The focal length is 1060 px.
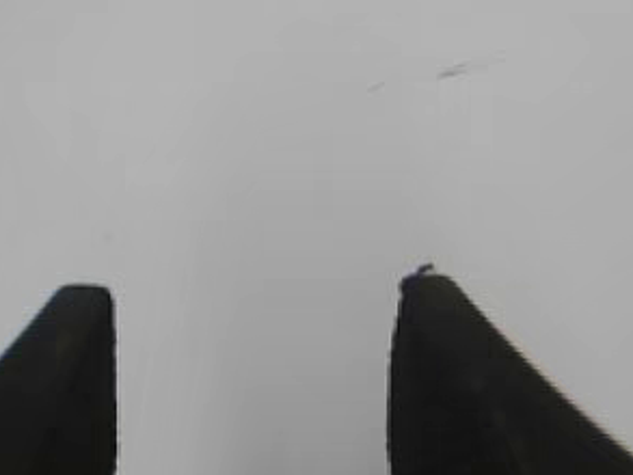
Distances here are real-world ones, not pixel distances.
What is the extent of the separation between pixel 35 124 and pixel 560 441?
311 millimetres

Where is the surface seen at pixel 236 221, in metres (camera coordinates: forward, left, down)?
(0.354, 0.027, -0.005)

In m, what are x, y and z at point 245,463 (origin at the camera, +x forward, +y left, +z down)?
(0.319, 0.021, 0.066)

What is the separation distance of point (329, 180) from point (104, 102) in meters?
0.086

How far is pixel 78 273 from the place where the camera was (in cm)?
34.4

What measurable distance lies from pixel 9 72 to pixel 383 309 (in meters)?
0.161

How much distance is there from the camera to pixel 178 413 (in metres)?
0.325

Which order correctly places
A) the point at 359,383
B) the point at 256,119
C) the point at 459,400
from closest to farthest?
1. the point at 459,400
2. the point at 359,383
3. the point at 256,119

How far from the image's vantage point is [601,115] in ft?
1.236

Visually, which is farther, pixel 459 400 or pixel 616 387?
pixel 616 387

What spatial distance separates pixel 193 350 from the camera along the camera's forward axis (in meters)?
0.334

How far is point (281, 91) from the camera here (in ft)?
1.239

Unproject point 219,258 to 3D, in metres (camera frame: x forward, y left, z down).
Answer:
(0.348, 0.032, 0.007)

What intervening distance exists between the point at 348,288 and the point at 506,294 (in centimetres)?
5.0

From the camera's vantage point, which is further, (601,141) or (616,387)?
(601,141)

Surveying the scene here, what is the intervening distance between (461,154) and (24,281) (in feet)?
0.502

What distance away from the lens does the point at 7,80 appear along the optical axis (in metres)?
0.377

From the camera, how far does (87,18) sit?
390mm

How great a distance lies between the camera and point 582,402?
331 millimetres

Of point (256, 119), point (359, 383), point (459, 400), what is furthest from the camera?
point (256, 119)

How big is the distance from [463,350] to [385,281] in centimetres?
24.5

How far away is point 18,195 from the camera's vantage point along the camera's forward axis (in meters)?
0.356

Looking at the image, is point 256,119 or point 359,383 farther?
point 256,119
